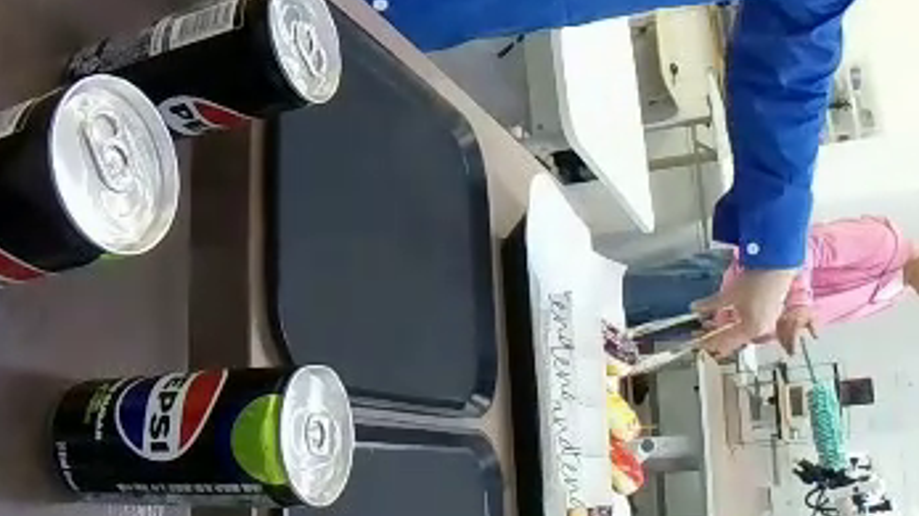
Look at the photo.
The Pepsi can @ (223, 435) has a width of 1.9 inches.
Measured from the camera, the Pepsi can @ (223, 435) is 12.5 inches away.
